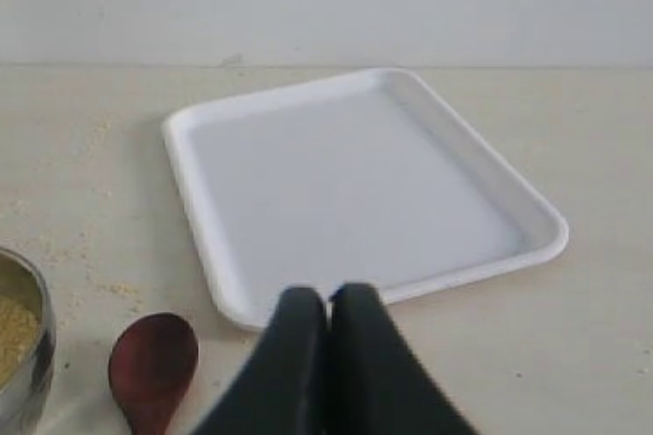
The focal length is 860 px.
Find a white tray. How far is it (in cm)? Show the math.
Location: (327, 183)
Endpoints: (191, 224), (504, 160)
Size in pixels = sqrt((504 - 191)**2 + (224 - 160)**2) = 319 px
Real size ~ 19.6 cm
Depth = focal length * real size / size in pixels = 860 * 19.6 / 319 = 52.8 cm
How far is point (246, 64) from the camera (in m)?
0.719
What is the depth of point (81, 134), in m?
0.634
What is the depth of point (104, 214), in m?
0.534
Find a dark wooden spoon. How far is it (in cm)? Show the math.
Location: (151, 363)
Endpoints: (109, 382), (176, 408)
Size in pixels = sqrt((176 - 109)**2 + (408 - 382)**2) = 72 px
Real size ~ 3.4 cm
Depth = focal length * real size / size in pixels = 860 * 3.4 / 72 = 40.6 cm
